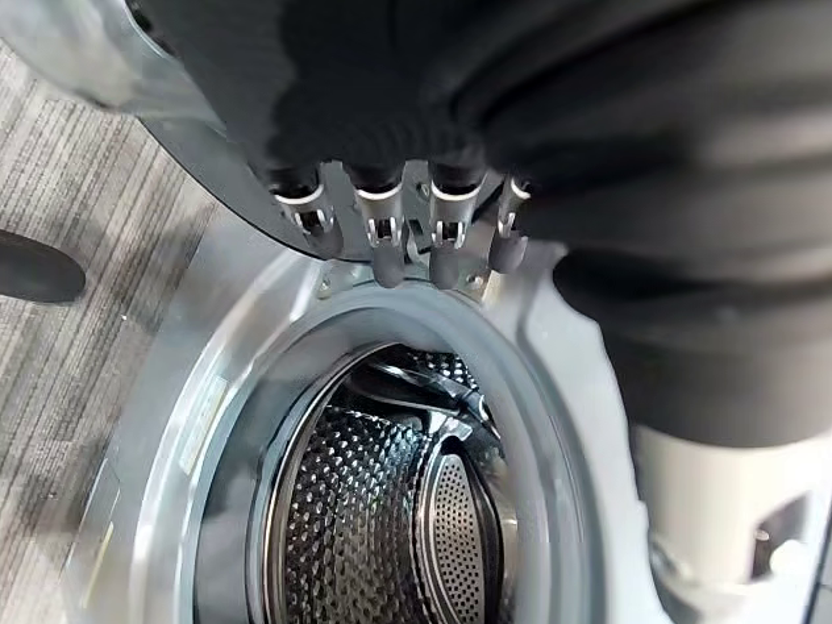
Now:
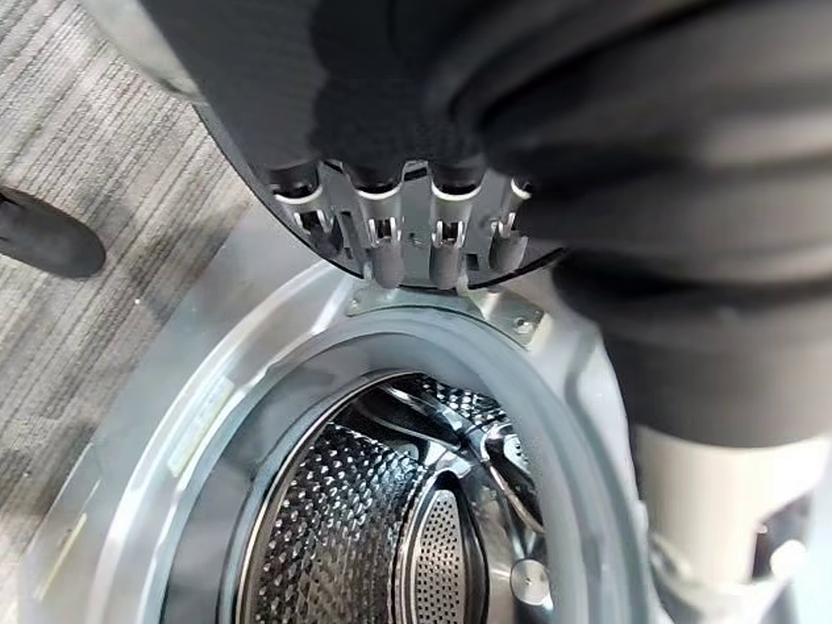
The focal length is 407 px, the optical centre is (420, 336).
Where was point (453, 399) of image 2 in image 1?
[444, 366]
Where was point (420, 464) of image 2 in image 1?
[424, 433]
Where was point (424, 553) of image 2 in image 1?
[440, 515]
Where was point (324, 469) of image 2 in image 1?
[331, 450]
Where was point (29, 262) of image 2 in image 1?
[14, 295]
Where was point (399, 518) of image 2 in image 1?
[412, 486]
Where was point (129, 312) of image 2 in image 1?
[119, 329]
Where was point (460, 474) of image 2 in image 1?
[463, 437]
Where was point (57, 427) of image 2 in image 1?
[72, 448]
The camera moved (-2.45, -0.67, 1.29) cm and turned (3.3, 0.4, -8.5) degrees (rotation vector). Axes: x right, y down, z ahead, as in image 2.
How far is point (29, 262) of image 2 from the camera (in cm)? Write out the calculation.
Same point in image 1: (14, 295)
Lens distortion: small
With the camera's turn undone = (14, 295) rotated by (-3.3, -0.4, 8.5) degrees = (21, 259)
Disparity in x = 21 - 29 = -8 px, too small to triangulate
Depth ≈ 44.6 cm
